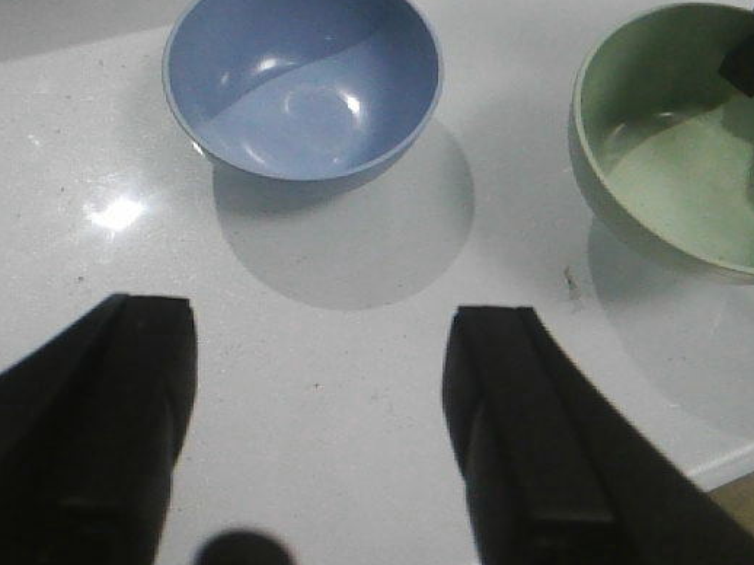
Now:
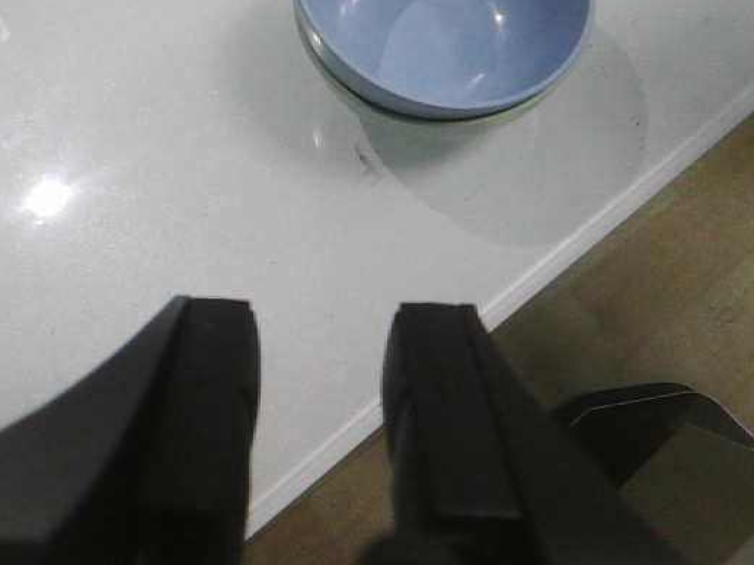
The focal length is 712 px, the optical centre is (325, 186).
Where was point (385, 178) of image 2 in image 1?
[588, 310]
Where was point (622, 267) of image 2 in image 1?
hidden
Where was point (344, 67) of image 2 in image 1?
[616, 194]
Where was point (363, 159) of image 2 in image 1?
[571, 285]
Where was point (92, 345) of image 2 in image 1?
[264, 382]
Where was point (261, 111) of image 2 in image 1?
[477, 207]
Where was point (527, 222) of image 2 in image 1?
[732, 404]
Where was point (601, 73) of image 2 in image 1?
out of view
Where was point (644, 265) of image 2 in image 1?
hidden
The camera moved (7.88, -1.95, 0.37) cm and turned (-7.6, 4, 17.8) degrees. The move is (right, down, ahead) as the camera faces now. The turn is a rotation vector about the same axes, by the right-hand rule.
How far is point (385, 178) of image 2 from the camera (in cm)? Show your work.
Match in image 1: (588, 310)
Lens distortion: small
Corrected for the turn = (588, 310) rotated by (7.6, -4, -17.8) degrees = (542, 138)
Parallax in x = 542 - 385 = 157 px
Pixels from centre = 542 - 325 = 217 px
Depth = (focal length * move right - pixels from centre * move ahead) / parallax = (712 * 7.88 - 217 * 0.37) / 157 = (5610.56 - 80.29) / 157 = 5530.27 / 157 = 35.2 cm
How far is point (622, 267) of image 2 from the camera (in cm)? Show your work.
Match in image 1: hidden, so can't triangulate
Depth: about 106.2 cm
